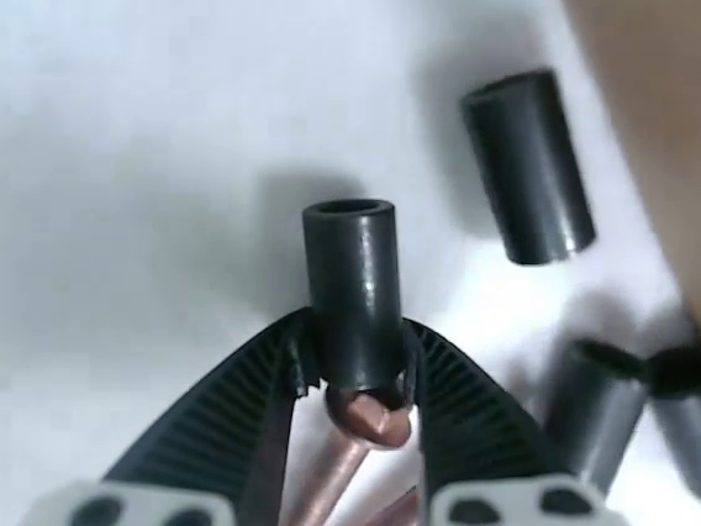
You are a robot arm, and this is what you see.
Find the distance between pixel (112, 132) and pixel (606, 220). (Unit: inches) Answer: 4.2
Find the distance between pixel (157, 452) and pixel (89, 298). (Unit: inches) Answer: 1.9
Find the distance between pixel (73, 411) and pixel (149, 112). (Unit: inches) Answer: 2.9
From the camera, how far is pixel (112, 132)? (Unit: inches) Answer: 4.5
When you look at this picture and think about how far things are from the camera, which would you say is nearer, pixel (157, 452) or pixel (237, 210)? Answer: pixel (157, 452)
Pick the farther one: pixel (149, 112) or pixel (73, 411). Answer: pixel (73, 411)
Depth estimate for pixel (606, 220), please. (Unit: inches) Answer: 4.8
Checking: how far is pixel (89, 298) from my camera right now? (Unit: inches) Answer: 4.9
